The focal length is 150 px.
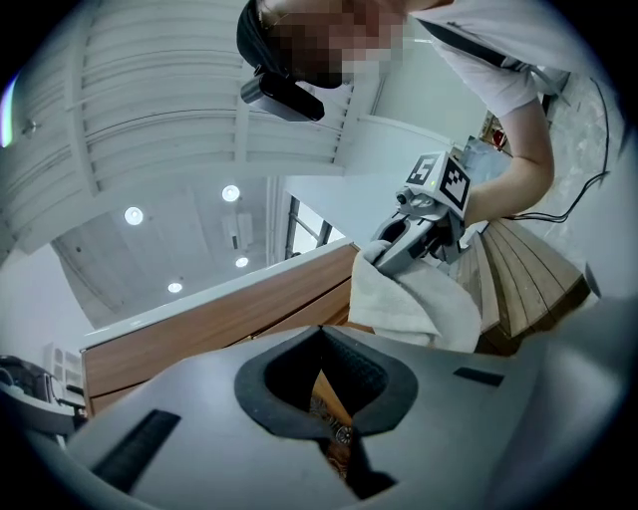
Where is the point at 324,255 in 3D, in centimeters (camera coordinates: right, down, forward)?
(1.1, 0.4, 33.6)

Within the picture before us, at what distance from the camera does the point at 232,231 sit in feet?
17.320

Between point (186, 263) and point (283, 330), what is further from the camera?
point (186, 263)

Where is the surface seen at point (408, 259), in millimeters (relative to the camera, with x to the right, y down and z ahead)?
(118, 7, 183)

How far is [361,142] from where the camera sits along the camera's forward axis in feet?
8.167

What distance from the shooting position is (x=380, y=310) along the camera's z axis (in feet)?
0.577

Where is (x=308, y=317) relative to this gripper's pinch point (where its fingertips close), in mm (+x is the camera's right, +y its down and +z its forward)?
(-25, 44, 111)

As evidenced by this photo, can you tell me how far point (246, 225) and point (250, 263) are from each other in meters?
2.186

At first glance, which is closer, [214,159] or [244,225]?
[214,159]

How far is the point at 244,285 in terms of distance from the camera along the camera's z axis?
0.773ft

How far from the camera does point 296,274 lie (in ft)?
0.915

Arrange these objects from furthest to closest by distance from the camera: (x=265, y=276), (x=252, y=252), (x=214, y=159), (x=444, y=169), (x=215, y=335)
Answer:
(x=252, y=252)
(x=214, y=159)
(x=265, y=276)
(x=215, y=335)
(x=444, y=169)

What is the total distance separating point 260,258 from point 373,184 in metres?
6.316

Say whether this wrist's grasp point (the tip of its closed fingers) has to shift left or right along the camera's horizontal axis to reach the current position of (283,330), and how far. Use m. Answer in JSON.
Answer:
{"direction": "left", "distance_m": 0.059}

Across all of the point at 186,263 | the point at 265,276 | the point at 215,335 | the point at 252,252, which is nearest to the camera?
the point at 215,335

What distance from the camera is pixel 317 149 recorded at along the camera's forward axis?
2.606 meters

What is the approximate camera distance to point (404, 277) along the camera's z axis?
0.621 feet

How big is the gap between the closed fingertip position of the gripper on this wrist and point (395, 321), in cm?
10.7

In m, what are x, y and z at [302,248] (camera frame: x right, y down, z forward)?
(-0.682, -0.217, 6.062)

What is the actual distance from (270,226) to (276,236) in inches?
23.92

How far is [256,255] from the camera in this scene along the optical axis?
6.985 metres

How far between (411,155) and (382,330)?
2.820 metres

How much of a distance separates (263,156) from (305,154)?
835 mm

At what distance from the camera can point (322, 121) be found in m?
2.217

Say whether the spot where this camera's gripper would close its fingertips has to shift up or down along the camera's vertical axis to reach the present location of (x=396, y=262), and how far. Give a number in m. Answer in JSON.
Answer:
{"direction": "up", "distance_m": 0.042}

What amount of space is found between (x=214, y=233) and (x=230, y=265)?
190.4cm

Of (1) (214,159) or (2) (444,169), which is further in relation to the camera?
(1) (214,159)
